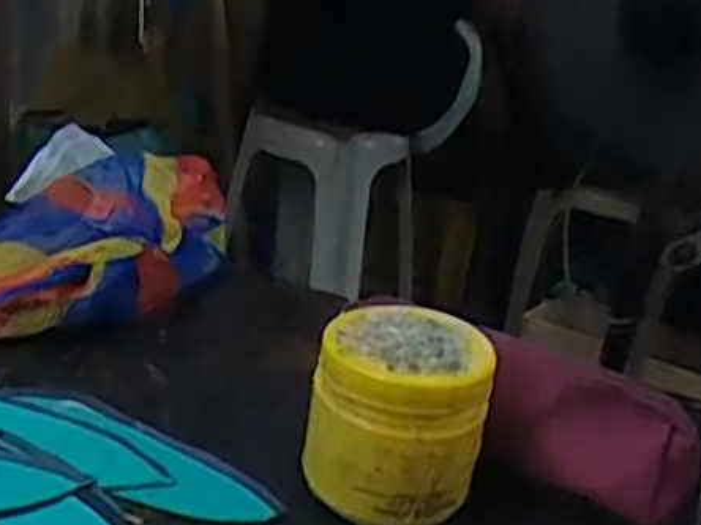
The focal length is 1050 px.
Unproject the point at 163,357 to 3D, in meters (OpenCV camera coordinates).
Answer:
(-0.129, 0.065, 0.718)

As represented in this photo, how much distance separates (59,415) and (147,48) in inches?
91.60

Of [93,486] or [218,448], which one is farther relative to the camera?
[218,448]

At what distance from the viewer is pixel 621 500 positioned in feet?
2.00

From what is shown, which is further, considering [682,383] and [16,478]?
[682,383]

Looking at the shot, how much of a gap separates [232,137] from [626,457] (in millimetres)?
2379

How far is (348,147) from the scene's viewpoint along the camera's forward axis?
1.99 m

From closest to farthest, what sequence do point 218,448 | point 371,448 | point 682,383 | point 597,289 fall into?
point 371,448 < point 218,448 < point 682,383 < point 597,289

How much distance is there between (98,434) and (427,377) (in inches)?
8.28

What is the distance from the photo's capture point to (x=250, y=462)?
62.2cm

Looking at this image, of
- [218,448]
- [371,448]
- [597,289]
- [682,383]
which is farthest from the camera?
[597,289]

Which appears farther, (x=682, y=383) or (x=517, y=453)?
(x=682, y=383)

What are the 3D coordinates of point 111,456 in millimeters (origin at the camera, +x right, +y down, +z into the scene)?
(-138, 112, 599)

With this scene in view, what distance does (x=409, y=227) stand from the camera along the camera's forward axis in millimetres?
2562

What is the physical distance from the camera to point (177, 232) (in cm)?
78.4

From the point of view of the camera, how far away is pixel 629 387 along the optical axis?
1.963 feet

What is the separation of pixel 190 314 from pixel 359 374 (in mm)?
237

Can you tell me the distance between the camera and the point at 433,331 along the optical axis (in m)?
0.59

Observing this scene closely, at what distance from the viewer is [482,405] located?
1.863 ft

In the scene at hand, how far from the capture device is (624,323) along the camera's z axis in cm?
154.0

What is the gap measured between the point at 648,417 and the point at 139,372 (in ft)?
1.07

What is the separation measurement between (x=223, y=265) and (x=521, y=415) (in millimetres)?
312

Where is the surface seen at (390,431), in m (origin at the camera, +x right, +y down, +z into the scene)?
(0.021, 0.087, 0.543)
